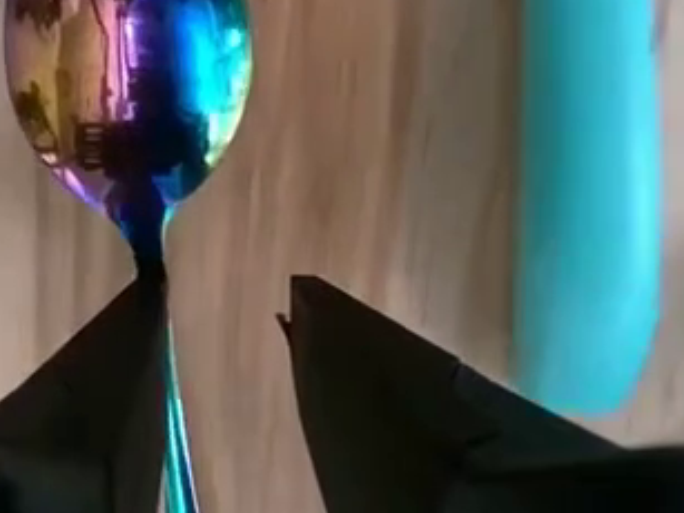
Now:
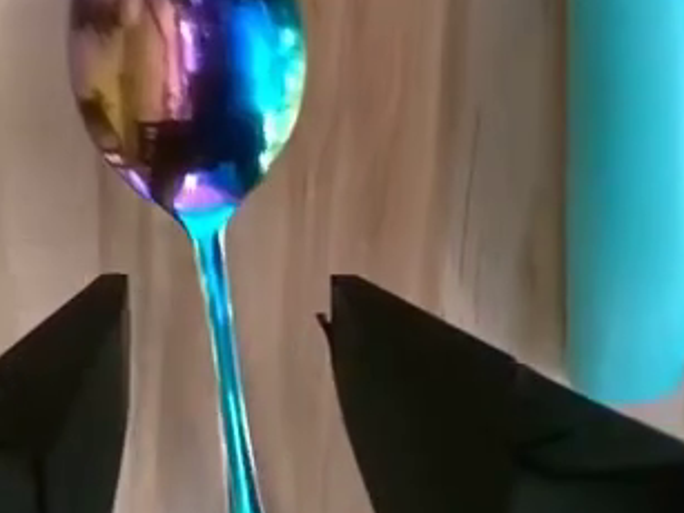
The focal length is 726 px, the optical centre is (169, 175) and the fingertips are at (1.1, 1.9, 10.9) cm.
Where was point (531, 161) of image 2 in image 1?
[482, 165]
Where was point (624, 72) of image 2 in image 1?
[576, 75]
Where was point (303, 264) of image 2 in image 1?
[245, 263]
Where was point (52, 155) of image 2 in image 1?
out of view
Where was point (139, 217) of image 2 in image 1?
[76, 217]
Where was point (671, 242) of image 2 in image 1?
[620, 251]
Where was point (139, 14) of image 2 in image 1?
[79, 6]
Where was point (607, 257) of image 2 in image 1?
[555, 264]
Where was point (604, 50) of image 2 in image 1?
[557, 52]
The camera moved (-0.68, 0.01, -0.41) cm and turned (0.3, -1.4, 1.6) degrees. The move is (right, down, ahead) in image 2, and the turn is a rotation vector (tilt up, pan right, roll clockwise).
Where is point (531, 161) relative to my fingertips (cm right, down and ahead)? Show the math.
In image 1: (482, 165)
Lens distortion: small
Corrected for the turn = (482, 165) rotated by (-0.3, 1.4, -1.6) degrees = (503, 160)
Parallax in x = 503 - 531 = -28 px
Pixels from centre = 503 - 169 = 334 px
Depth = (focal length · move right - pixels from centre · move ahead) / parallax = (726 · (-0.68) - 334 · (-0.41)) / (-28) = (-493.68 - (-136.94)) / (-28) = -356.74 / (-28) = 12.7 cm
Right of the camera = (x - centre x) · depth / focal length = (531 - 169) · 12.7 / 726 = 6.3 cm
Down from the camera = (y - centre y) · depth / focal length = (161 - 175) · 12.7 / 726 = -0.2 cm
Offset = (right, down, depth) - fingertips = (6.3, -0.2, 12.7) - (1.1, 1.9, 10.9) = (5.2, -2.1, 1.8) cm
Between the fingers? no
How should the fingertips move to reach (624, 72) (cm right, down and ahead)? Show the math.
In image 1: (576, 75)
Lens distortion: small
Corrected for the turn = (576, 75) rotated by (-0.3, 1.4, -1.6) degrees = (596, 66)
Parallax in x = 596 - 624 = -28 px
Pixels from centre = 596 - 169 = 427 px
Depth = (focal length · move right - pixels from centre · move ahead) / parallax = (726 · (-0.68) - 427 · (-0.41)) / (-28) = (-493.68 - (-175.07)) / (-28) = -318.61 / (-28) = 11.4 cm
Right of the camera = (x - centre x) · depth / focal length = (624 - 169) · 11.4 / 726 = 7.1 cm
Down from the camera = (y - centre y) · depth / focal length = (72 - 175) · 11.4 / 726 = -1.6 cm
Offset = (right, down, depth) - fingertips = (7.1, -1.6, 11.4) - (1.1, 1.9, 10.9) = (6.0, -3.5, 0.5) cm
Between the fingers? no
